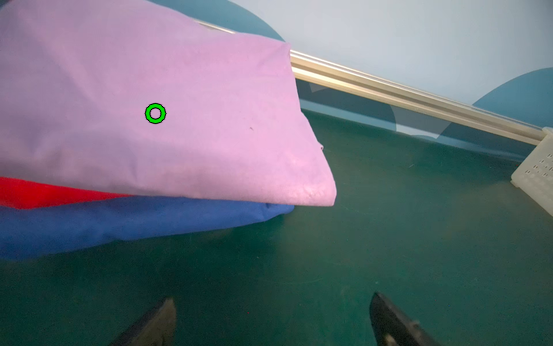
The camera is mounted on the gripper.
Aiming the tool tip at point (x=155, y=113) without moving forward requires 0.074 m left and 0.070 m up.
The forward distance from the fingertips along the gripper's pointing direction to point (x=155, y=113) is 0.069 m.
